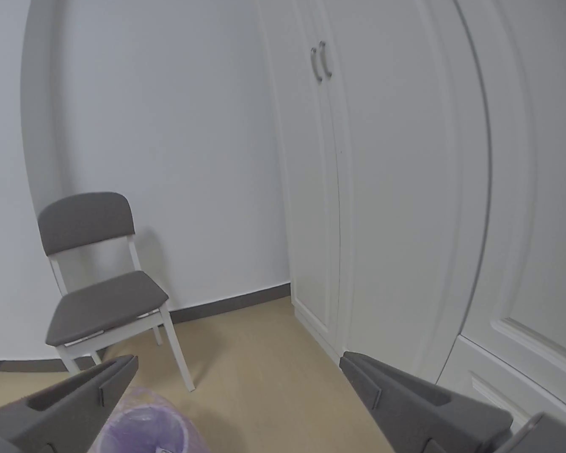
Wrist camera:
Quick check: how far is pixel (382, 100) from pixel (247, 67)? Give it in cm. Return JSON.

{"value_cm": 91.5}

Out of pixel (247, 67) and pixel (319, 107), which is closer in? Return JSON.

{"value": "pixel (319, 107)"}

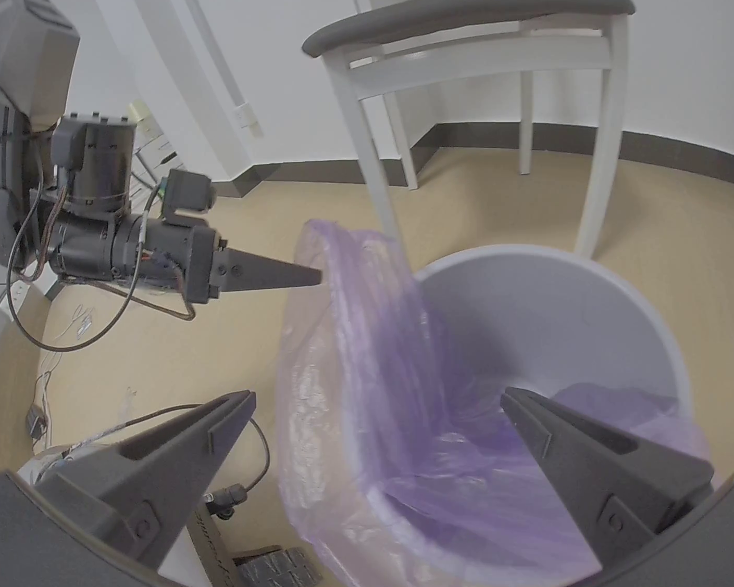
Quick check: how far is pixel (223, 357) from pixel (242, 72)? Give it in cm. Return JSON.

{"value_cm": 93.4}

Out of pixel (550, 446) and pixel (233, 189), which is closer in? Return JSON.

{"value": "pixel (550, 446)"}

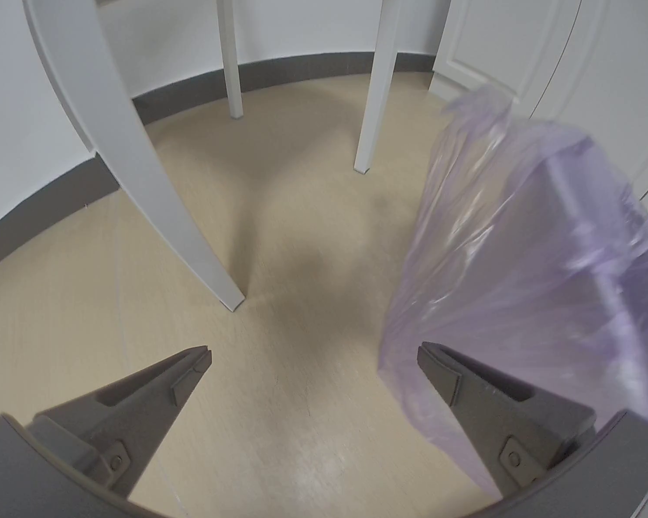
Quick check: how far is pixel (262, 76) from pixel (222, 84)? Give it in cm. Return JSON.

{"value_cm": 13.1}

Out of pixel (196, 306) and pixel (222, 84), which is closer in? Return JSON.

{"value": "pixel (196, 306)"}

